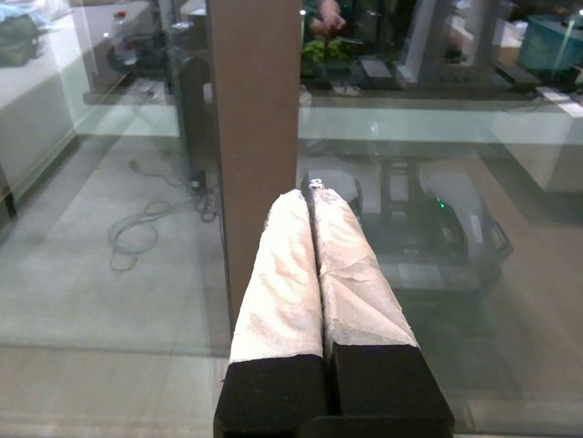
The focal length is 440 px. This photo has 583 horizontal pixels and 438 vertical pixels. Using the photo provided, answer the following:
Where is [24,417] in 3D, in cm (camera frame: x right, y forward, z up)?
(-63.9, 99.1, -47.3)

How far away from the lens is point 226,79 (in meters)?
0.377

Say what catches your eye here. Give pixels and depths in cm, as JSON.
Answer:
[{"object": "brown stile", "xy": [254, 101], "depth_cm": 39.0}]

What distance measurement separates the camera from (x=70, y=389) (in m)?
1.053

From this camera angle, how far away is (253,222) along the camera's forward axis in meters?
0.471

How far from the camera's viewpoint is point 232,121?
400 millimetres

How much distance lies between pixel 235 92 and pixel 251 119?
29 millimetres

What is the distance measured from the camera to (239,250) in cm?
49.3

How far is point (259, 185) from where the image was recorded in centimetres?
44.2

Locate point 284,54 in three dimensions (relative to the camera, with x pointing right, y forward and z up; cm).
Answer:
(-0.6, 36.8, 13.7)

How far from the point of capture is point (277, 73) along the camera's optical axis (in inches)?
14.83

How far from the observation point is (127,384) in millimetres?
1044
